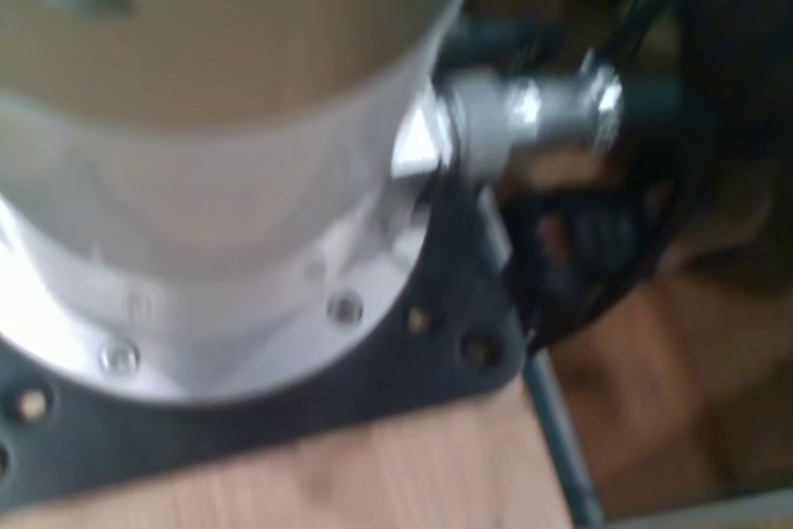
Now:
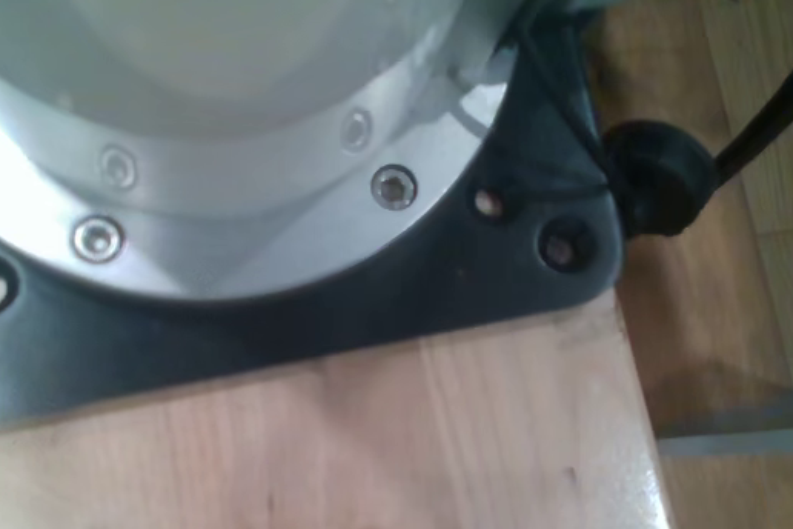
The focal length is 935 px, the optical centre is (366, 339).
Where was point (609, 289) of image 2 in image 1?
[517, 380]
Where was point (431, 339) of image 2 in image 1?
[380, 423]
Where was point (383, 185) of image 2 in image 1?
[336, 308]
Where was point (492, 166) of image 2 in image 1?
[419, 292]
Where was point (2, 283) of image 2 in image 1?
[45, 395]
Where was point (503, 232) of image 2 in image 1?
[431, 341]
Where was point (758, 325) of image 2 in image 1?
[696, 410]
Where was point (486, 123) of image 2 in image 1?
[411, 261]
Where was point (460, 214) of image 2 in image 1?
[397, 328]
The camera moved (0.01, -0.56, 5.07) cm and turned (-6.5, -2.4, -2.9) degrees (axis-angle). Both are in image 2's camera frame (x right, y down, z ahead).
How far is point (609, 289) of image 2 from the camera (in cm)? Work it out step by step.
Match in image 1: (517, 380)
Lens distortion: small
Corrected for the turn = (517, 380) rotated by (6.5, 2.4, 2.9) degrees = (558, 282)
Shift in x = 558 − 609 = -51 px
Pixels from centre = 558 − 366 = 192 px
Depth = (focal length × move right − pixels from centre × move ahead) / shift = (935 × 0.01 − 192 × 5.07) / (-51) = (9.35 − 973.44) / (-51) = -964.09 / (-51) = 18.9 cm
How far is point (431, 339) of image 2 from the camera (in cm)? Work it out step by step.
Match in image 1: (380, 423)
Lens distortion: small
Corrected for the turn = (380, 423) rotated by (6.5, 2.4, 2.9) degrees = (418, 318)
Shift in y = 318 − 339 = -21 px
Pixels from centre = 318 − 339 = -21 px
Depth = (focal length × move down − pixels from centre × move ahead) / shift = (935 × (-0.56) − (-21) × 5.07) / (-21) = (-523.6 − (-106.47)) / (-21) = -417.13 / (-21) = 19.9 cm
